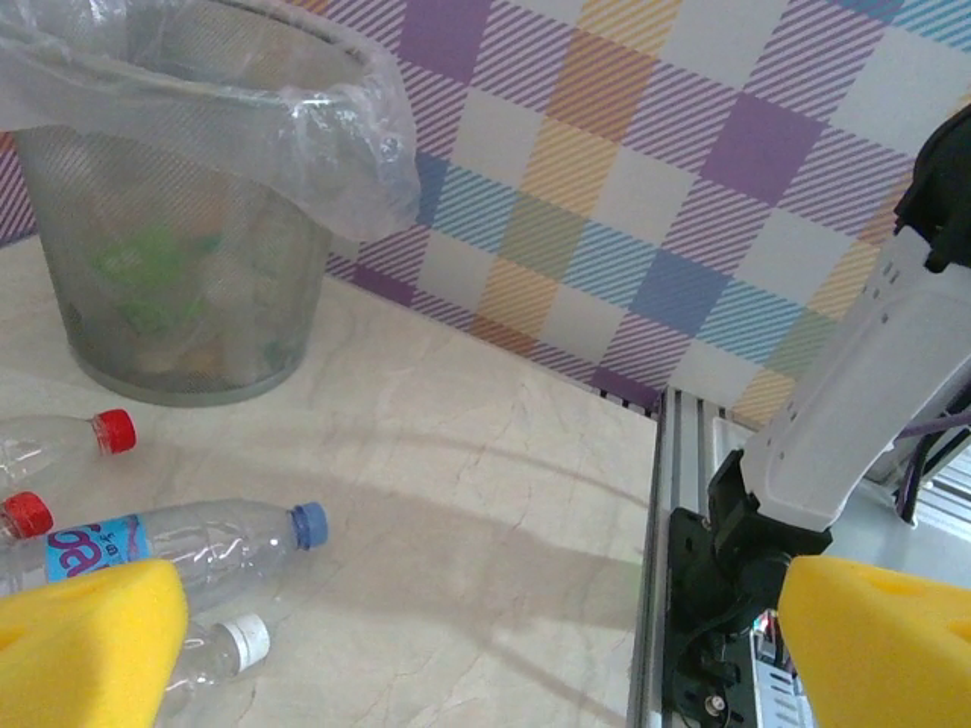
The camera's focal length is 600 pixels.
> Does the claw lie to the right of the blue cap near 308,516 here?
Yes
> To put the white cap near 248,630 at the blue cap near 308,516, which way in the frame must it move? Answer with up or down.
up
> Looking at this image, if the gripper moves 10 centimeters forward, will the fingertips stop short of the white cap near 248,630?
Yes
